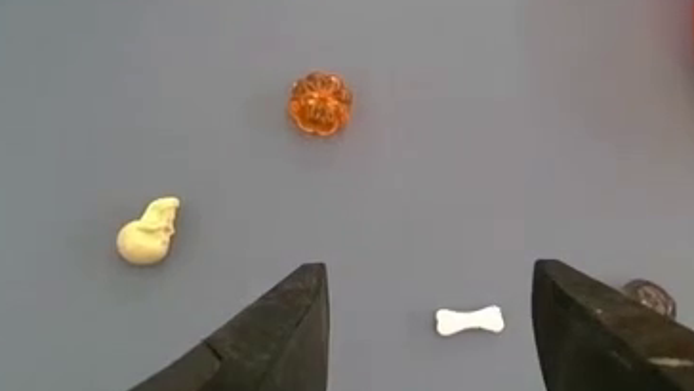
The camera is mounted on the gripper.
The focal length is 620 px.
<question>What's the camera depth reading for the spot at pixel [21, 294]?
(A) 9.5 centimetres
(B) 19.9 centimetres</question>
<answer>B</answer>
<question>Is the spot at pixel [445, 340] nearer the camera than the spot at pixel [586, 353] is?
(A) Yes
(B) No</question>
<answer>B</answer>
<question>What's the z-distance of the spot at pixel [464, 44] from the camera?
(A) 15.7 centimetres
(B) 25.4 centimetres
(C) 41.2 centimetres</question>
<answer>B</answer>
